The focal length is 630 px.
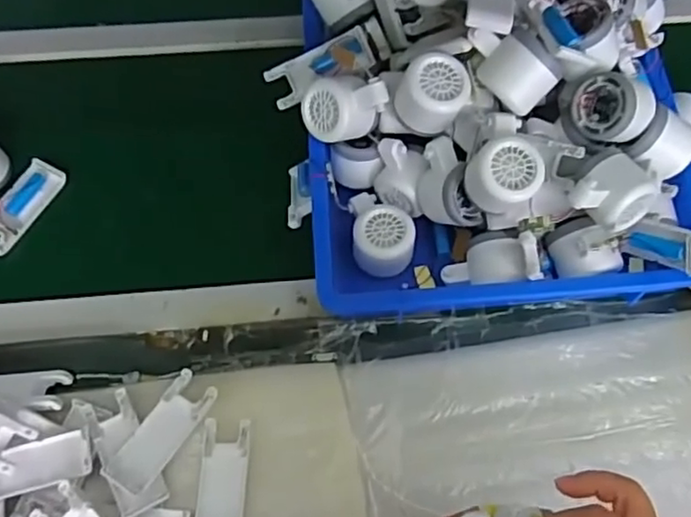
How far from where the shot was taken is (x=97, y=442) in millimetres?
549

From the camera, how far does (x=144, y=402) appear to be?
56.8 centimetres

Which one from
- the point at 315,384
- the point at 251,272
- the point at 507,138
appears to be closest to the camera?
the point at 507,138

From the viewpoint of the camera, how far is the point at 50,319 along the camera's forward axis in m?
0.632

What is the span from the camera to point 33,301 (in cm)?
64.2

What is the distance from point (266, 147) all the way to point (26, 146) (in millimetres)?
260

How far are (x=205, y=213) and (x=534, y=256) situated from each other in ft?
1.073

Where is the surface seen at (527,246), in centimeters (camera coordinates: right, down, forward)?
(15.8, -1.1, 53.7)

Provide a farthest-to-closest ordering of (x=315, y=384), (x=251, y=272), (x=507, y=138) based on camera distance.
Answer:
(x=251, y=272) > (x=315, y=384) > (x=507, y=138)

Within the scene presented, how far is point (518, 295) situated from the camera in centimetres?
60.5

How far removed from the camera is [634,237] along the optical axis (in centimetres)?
55.3

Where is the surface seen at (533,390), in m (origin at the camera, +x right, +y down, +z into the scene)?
(0.173, 0.121, 0.569)

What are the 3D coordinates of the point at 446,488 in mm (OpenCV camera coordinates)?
(88, 198, 542)

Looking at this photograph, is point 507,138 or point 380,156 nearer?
point 507,138

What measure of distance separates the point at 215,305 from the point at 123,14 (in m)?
0.453

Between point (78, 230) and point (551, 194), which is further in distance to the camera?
point (78, 230)

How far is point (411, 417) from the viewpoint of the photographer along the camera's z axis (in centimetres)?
56.1

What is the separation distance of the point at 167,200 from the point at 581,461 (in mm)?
467

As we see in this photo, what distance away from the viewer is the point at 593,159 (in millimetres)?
543

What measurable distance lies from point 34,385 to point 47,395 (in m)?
0.018

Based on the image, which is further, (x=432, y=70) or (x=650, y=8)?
(x=650, y=8)

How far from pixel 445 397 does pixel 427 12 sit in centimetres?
36.8

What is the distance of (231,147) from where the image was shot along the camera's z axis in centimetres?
64.2
